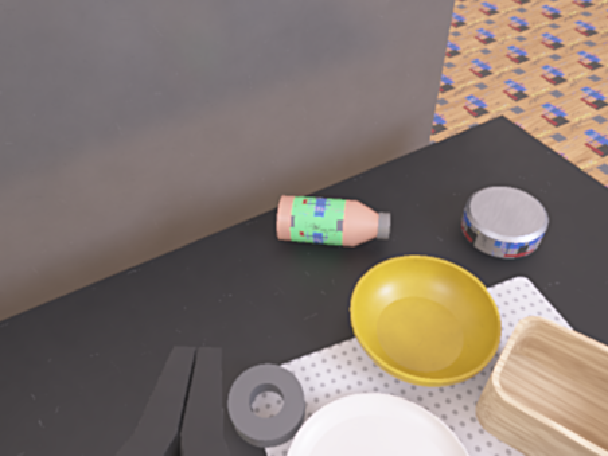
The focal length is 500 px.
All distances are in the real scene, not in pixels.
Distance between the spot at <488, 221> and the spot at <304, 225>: 20.2 cm
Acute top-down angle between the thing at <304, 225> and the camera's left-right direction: 8°
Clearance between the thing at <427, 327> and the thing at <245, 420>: 6.6 cm
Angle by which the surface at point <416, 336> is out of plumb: 90°
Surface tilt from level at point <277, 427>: 0°
